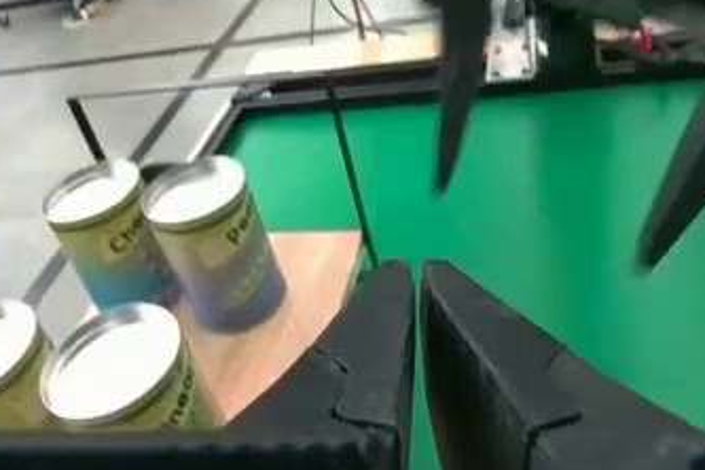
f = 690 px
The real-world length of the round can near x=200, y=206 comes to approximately 11.2 centimetres.
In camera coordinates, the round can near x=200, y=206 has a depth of 41.2 centimetres.
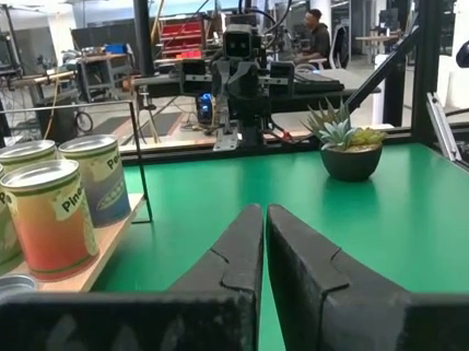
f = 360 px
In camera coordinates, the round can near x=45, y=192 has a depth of 30.8 centimetres.
